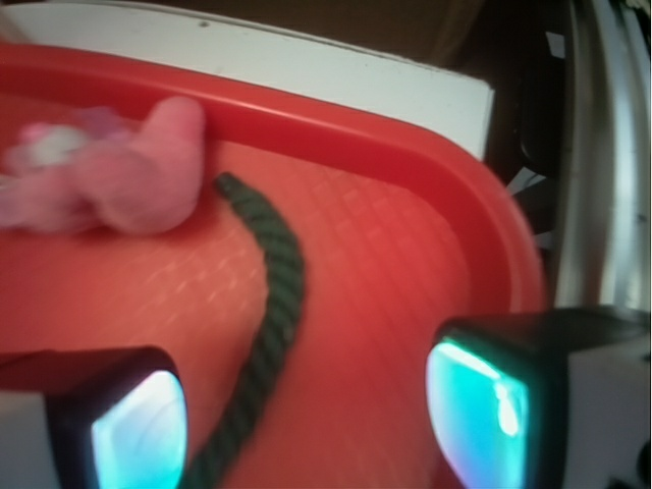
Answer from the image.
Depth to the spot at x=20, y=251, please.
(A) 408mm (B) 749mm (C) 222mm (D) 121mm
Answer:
(D)
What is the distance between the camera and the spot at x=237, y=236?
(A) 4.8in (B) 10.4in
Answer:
(A)
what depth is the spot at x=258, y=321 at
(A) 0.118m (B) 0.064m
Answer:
(A)
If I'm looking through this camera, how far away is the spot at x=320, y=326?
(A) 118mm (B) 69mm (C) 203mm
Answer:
(A)
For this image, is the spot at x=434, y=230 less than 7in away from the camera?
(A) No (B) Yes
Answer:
(B)
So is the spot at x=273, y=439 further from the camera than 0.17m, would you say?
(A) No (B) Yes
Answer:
(A)
